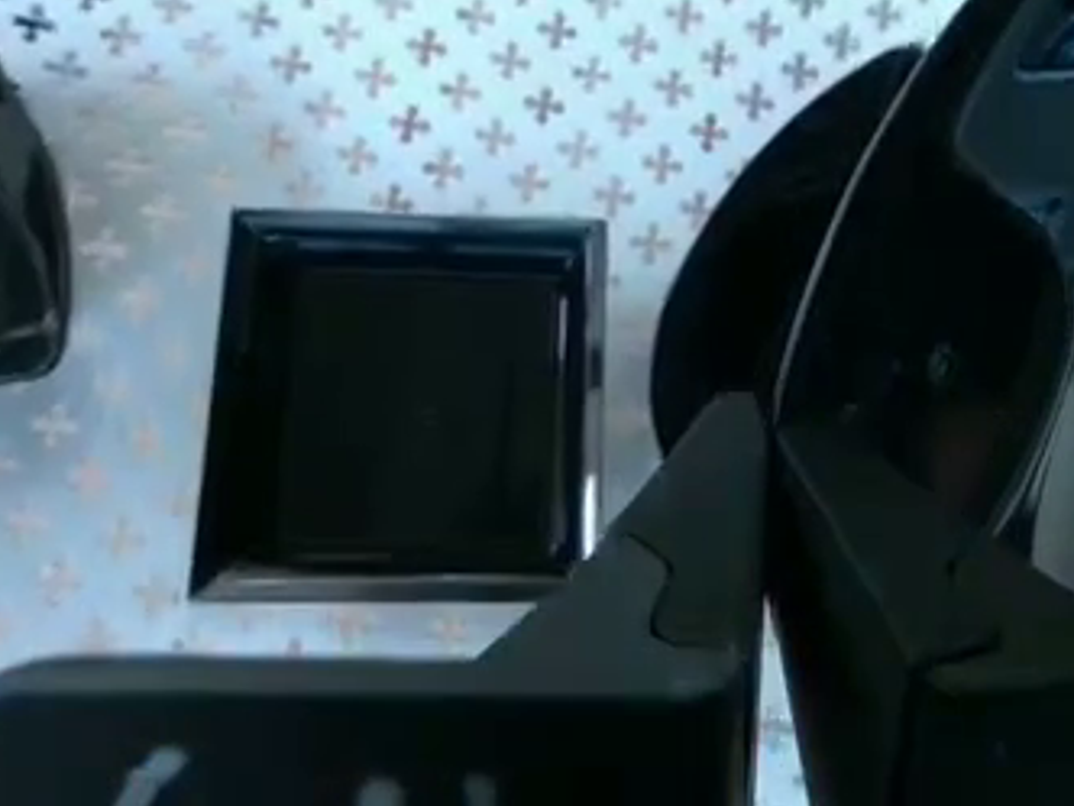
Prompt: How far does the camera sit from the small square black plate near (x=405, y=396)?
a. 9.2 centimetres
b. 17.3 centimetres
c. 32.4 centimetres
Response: b

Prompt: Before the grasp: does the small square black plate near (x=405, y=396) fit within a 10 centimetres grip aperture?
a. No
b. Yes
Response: b

